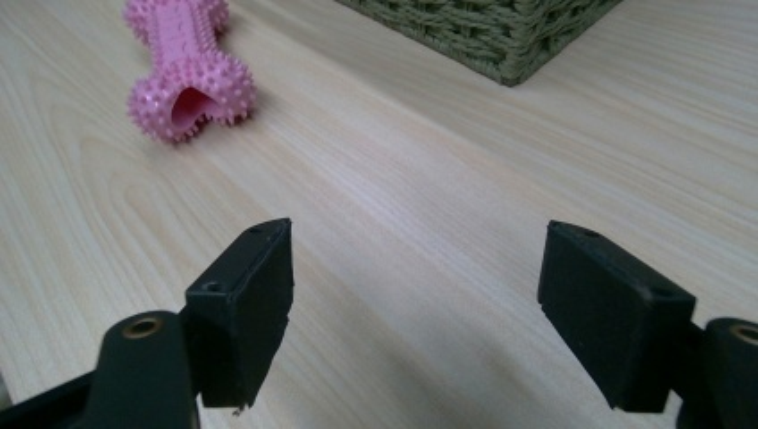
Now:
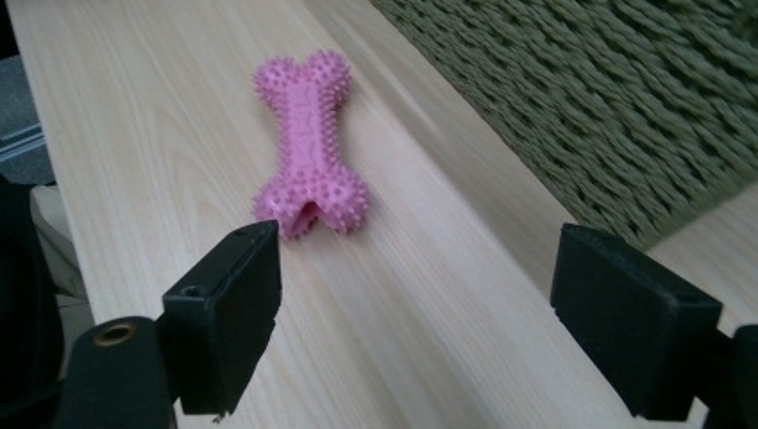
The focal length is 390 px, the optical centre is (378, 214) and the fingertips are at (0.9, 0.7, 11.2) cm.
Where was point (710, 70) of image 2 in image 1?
out of view
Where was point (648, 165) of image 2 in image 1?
out of view
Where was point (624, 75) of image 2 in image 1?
out of view
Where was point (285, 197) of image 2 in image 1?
[156, 83]
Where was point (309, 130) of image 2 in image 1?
[181, 34]
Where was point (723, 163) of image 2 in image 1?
out of view
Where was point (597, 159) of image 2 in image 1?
out of view
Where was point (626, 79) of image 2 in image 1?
out of view
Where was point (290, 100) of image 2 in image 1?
[160, 18]
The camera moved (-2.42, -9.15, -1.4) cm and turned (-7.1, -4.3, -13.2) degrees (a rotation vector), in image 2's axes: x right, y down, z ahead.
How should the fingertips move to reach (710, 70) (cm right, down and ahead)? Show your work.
Same point in image 1: out of view, so can't triangulate
Depth by eye ≈ 12.1 cm
Right of the camera = (x - centre x) × depth / focal length = (710 - 378) × 12.1 / 390 = 10.3 cm
Down from the camera = (y - centre y) × depth / focal length = (70 - 214) × 12.1 / 390 = -4.5 cm
Offset = (right, down, depth) - fingertips = (10.3, -4.5, 12.1) - (0.9, 0.7, 11.2) = (9.4, -5.2, 0.9) cm
If I closed now, would that point be between the fingertips? no
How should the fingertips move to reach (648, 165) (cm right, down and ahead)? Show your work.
Same point in image 1: out of view, so can't triangulate
Depth by eye ≈ 15.4 cm
Right of the camera ≈ 10.8 cm
Down from the camera ≈ -2.0 cm
Offset = (right, down, depth) - fingertips = (10.8, -2.0, 15.4) - (0.9, 0.7, 11.2) = (9.9, -2.7, 4.2) cm
If I closed now, would that point be between the fingertips? no
